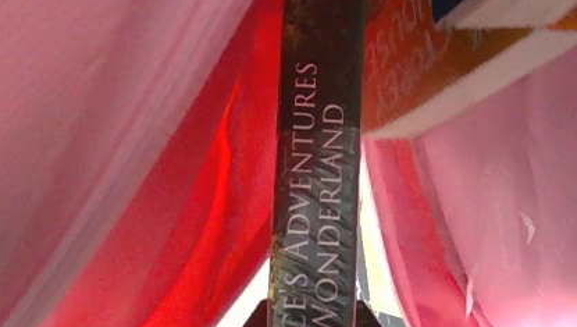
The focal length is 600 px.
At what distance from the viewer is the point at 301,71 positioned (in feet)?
0.327

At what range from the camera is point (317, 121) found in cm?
9.8

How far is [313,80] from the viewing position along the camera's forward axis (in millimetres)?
100

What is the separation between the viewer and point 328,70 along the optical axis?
10.0 cm

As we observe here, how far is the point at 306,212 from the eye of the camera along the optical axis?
95mm

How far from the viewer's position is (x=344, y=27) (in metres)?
0.102

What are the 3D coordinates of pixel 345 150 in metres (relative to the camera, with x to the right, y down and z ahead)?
(0.009, -0.002, 0.097)

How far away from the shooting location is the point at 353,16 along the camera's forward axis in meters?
0.102

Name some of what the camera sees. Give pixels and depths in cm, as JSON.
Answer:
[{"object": "upright book", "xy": [316, 174], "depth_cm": 9.6}]

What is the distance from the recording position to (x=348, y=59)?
10.1 centimetres
